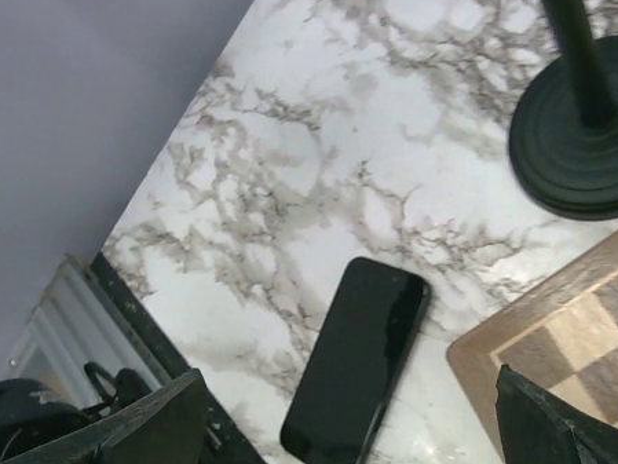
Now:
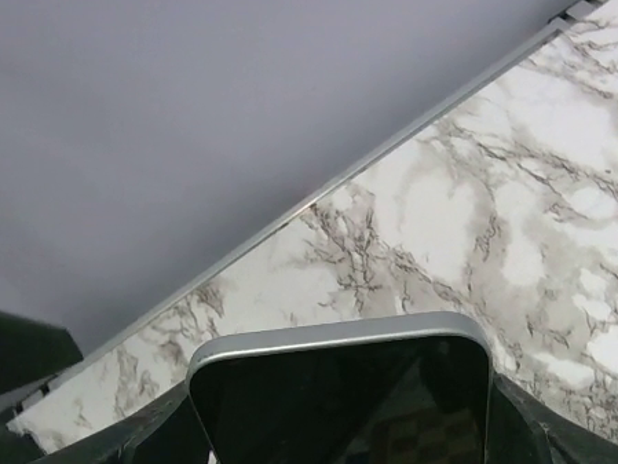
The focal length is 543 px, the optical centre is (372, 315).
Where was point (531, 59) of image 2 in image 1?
out of view
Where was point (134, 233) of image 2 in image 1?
[143, 38]
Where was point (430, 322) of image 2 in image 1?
moved
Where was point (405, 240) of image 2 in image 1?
out of view
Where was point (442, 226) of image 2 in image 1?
out of view
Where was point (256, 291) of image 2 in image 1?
[254, 44]
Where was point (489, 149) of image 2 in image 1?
out of view
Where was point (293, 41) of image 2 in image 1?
out of view
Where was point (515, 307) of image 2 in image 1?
out of view
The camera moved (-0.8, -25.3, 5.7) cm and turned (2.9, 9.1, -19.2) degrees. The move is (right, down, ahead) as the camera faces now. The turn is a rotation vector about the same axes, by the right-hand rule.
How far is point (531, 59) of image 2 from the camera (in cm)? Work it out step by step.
In image 1: out of view, so can't triangulate
Depth by eye ≈ 48.4 cm
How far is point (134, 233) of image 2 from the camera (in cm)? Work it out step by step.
In image 1: (143, 38)
Lens distortion: small
With the camera's turn undone = (143, 38) rotated by (-2.9, -9.1, 19.2) degrees = (151, -22)
Shift in y = -22 − 233 = -255 px
Pixels from centre = -22 − 315 = -337 px
Depth = (focal length × move down − pixels from centre × move ahead) / shift = (543 × (-25.3) − (-337) × 5.7) / (-255) = (-13737.9 − (-1920.9)) / (-255) = -11817 / (-255) = 46.3 cm
